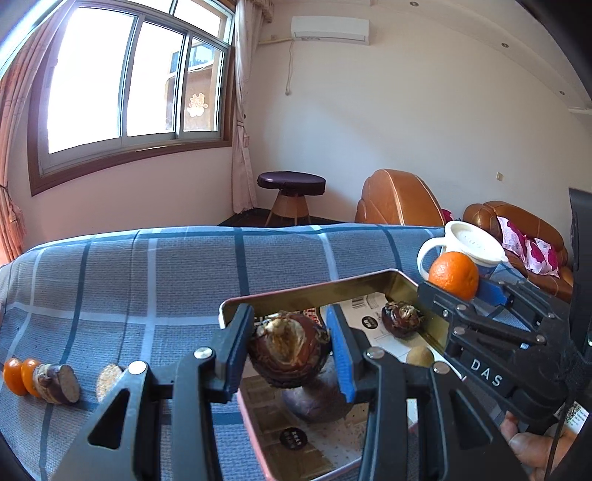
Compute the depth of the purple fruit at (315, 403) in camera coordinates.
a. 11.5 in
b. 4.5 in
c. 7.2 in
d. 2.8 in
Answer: b
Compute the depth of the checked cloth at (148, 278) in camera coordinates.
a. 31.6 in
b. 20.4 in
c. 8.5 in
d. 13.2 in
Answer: c
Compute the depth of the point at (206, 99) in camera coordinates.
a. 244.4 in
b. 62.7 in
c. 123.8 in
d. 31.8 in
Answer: b
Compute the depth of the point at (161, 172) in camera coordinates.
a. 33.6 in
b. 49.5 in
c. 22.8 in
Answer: b
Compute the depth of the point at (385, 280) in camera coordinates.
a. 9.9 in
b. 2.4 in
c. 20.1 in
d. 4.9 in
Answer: a
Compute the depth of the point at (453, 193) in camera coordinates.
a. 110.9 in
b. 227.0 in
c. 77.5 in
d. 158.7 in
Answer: c
